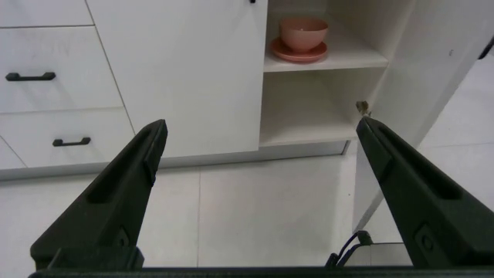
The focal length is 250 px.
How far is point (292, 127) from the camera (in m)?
0.926
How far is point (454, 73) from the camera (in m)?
0.553
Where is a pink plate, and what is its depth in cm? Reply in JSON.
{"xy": [306, 57], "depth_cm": 70.5}
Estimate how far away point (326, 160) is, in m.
0.986
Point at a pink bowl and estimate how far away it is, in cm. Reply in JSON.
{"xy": [299, 37], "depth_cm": 69.8}
